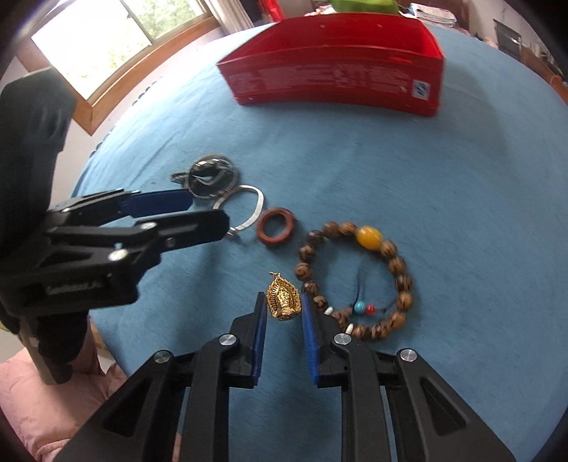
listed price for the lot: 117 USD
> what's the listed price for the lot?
117 USD
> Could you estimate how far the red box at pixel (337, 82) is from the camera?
about 166 mm
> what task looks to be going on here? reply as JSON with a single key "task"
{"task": "picking up or placing small jewelry items on a table"}
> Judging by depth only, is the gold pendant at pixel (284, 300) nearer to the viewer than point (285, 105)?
yes
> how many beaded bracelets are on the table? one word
One
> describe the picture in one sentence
A black gripper holds a small gold pendant over a blue-covered table with a beaded bracelet, some rings and a red box, while another black gripper reaches in from the left.
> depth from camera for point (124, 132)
about 398 mm
